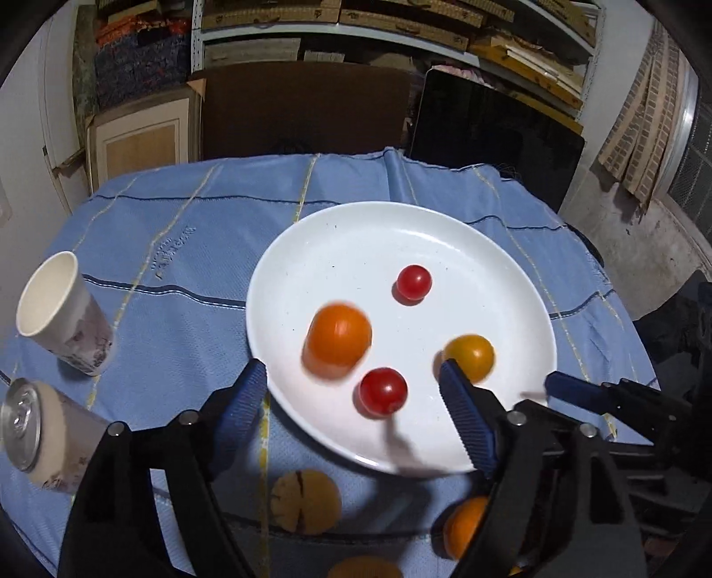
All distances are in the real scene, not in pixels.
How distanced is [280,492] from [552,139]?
1548 millimetres

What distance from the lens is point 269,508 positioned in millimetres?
121

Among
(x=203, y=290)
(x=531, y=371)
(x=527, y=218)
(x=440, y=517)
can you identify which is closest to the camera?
(x=440, y=517)

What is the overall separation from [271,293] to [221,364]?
0.213 ft

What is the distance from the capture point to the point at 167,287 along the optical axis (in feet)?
0.691

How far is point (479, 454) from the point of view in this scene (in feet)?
0.225

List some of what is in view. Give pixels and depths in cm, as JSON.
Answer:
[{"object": "plate", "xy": [356, 231], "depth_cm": 27.0}, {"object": "tabletop", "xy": [177, 248], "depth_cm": 24.5}]

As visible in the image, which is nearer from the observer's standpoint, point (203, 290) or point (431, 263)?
point (203, 290)

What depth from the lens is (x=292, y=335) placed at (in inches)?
7.58

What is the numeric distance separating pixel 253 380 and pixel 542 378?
20.4 cm

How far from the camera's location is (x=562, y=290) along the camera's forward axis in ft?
0.942

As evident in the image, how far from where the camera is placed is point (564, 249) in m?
0.341

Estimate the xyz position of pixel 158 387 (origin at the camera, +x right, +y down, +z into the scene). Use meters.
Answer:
(-0.142, 0.069, 0.155)

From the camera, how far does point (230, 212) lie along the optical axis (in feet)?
0.967

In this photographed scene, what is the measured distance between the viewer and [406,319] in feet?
0.728

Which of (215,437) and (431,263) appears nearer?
(215,437)

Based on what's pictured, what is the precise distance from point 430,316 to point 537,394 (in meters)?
0.113

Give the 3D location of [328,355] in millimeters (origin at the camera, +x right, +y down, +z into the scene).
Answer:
(-14, 36, 156)
